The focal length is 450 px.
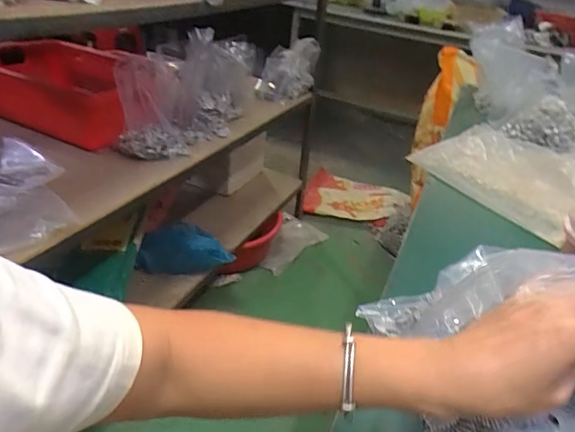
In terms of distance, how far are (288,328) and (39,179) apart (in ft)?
2.609

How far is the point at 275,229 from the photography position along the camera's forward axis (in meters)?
1.562

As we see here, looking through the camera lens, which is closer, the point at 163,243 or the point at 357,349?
the point at 357,349

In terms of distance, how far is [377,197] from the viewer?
1.989 m

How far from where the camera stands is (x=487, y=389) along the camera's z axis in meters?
0.258

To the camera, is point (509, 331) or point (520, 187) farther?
point (520, 187)

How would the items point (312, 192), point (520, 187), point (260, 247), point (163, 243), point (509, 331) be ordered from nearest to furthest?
point (509, 331), point (520, 187), point (163, 243), point (260, 247), point (312, 192)

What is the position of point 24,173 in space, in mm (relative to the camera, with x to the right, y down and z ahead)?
(-530, -85, 936)

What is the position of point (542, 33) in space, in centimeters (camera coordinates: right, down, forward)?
(117.0, -84.0, 203.1)

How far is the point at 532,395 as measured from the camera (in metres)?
0.250

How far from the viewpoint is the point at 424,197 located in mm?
841

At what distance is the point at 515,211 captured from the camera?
2.513 feet

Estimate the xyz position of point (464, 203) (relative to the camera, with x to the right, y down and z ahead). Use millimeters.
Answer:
(322, -22, 808)

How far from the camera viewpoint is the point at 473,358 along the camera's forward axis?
266 millimetres

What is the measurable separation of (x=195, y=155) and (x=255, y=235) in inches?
19.78

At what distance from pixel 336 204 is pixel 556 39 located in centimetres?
132.4

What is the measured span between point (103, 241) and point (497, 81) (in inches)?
44.55

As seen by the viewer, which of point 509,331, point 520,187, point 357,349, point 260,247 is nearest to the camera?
point 509,331

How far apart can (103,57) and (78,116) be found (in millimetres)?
239

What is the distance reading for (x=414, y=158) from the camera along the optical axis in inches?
34.04

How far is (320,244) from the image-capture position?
1.851m

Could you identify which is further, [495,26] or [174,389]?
[495,26]

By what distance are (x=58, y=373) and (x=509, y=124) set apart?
1074mm
